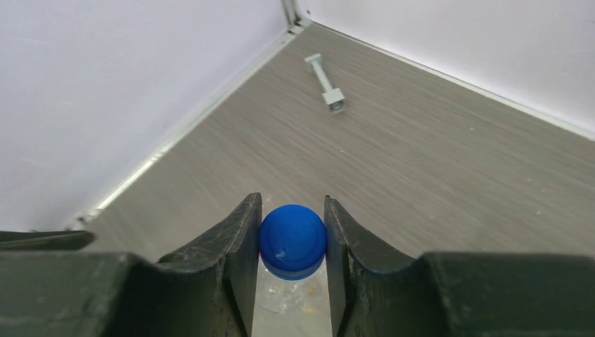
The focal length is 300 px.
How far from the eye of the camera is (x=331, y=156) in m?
0.514

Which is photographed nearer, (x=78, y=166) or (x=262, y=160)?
(x=262, y=160)

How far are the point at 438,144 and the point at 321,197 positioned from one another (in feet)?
0.676

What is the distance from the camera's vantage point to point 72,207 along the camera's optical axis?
0.613 m

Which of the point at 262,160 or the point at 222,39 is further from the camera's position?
the point at 222,39

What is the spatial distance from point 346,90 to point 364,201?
0.231m

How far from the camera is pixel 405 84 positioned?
0.555 metres

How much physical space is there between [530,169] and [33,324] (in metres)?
0.539

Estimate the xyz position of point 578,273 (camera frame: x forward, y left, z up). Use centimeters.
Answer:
(3.2, -3.0, -1.1)

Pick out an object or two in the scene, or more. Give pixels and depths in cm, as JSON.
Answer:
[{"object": "blue cap", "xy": [292, 241], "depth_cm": 12.4}]

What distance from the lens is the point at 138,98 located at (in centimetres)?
59.1

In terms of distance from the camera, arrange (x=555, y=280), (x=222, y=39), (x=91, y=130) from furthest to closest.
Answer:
(x=222, y=39), (x=91, y=130), (x=555, y=280)

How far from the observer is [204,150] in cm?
58.1

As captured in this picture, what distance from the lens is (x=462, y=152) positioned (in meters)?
0.467

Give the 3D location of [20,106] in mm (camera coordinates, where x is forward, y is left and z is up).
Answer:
(465, 431, 98)

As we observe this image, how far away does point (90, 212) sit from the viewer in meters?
0.588

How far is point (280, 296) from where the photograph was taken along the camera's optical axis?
0.422 m

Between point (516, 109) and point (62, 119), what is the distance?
2.476ft
